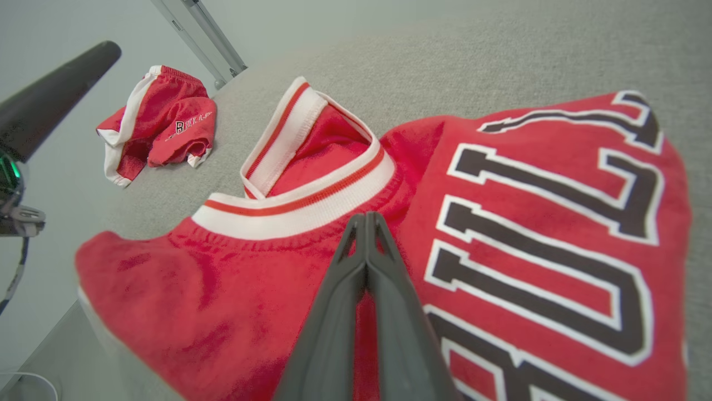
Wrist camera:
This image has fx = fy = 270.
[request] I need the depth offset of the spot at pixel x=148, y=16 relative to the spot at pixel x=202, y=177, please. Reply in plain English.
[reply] Something like 53 centimetres.
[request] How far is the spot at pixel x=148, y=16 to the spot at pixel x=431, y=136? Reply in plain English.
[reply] They're about 111 centimetres apart.
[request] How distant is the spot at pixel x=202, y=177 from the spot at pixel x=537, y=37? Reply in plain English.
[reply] It's about 33 centimetres.
